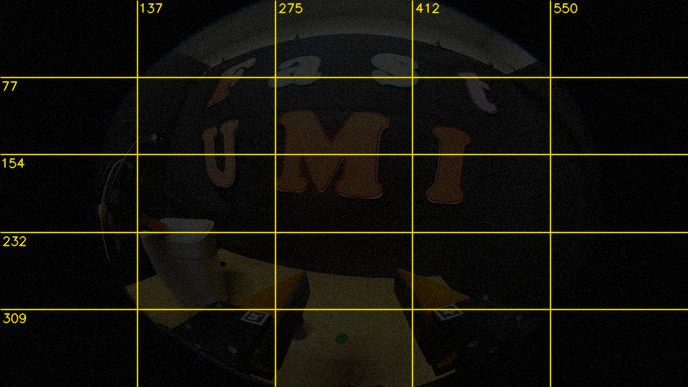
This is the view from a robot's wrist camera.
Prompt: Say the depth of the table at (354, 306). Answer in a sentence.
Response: From the viewpoint of this photo, the table at (354, 306) is 427 mm away.

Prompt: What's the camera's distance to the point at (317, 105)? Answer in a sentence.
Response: The scene depth at the point at (317, 105) is 506 mm.

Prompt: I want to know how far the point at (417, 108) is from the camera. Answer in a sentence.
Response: From the look of it, the point at (417, 108) is 469 mm from the camera.

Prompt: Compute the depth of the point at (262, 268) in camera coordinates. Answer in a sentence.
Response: From the viewpoint of this photo, the point at (262, 268) is 598 mm away.

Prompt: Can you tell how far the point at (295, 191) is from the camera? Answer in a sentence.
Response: The point at (295, 191) is at a depth of 540 mm.

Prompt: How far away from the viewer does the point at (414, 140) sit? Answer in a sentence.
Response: The point at (414, 140) appears at a camera distance of 482 mm.

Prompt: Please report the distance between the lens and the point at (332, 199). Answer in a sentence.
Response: The range from the camera to the point at (332, 199) is 535 mm.

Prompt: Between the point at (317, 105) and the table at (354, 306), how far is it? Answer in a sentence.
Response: A straight line from the table at (354, 306) to the point at (317, 105) would be 750 mm long.

